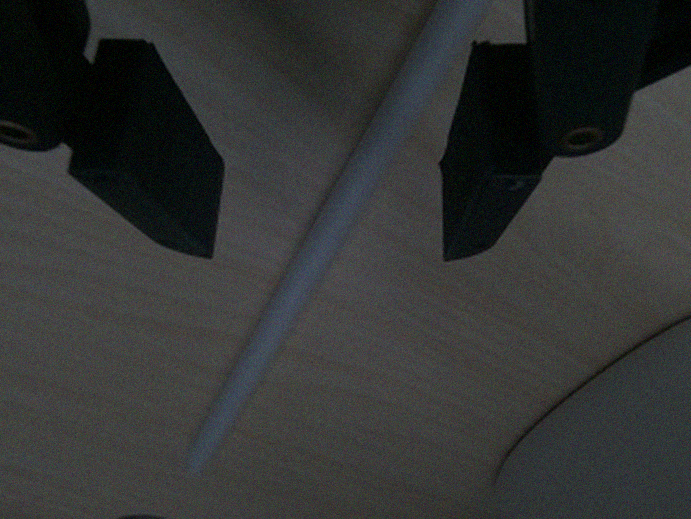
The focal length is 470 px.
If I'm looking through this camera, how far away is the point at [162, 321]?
7.2 inches
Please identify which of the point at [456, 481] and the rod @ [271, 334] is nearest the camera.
the rod @ [271, 334]
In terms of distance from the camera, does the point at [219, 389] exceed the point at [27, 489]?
nope
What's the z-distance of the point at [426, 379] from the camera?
7.8 inches
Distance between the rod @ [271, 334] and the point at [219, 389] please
1.8 inches
